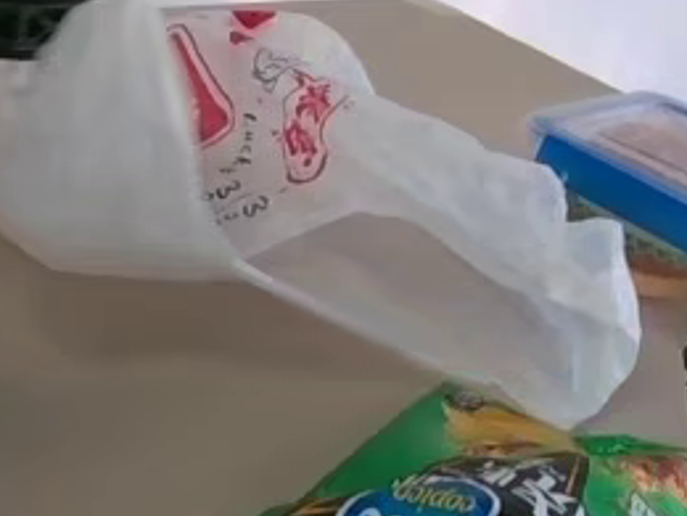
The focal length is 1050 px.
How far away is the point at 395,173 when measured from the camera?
44.8 centimetres

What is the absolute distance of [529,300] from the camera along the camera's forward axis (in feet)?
1.41

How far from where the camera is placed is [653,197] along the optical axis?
0.52 meters

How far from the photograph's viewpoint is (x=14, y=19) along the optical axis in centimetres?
34.8

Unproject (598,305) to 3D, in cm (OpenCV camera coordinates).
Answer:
(9.6, 1.8, 41.0)

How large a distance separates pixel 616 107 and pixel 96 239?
1.113 feet

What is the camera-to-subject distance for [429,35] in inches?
35.87

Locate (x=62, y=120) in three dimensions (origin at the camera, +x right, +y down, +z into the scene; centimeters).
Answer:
(-10.2, -5.0, 36.9)

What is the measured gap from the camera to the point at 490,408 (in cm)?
38.0

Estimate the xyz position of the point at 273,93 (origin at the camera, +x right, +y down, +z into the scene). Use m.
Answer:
(-0.032, -0.073, 0.470)

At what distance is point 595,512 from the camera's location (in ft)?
1.00

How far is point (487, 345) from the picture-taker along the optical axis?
0.45 m

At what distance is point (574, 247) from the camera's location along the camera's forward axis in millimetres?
418

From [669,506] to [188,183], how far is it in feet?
0.61
